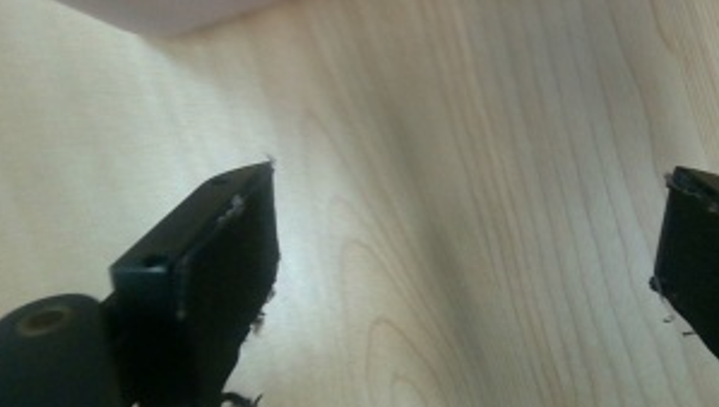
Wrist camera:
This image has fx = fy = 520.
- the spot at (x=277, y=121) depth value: 179 mm.
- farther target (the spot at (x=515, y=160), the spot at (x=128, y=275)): The spot at (x=515, y=160).
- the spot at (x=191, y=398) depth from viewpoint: 74 mm.
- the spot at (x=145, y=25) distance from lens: 161 mm.
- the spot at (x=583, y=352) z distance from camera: 182 mm.
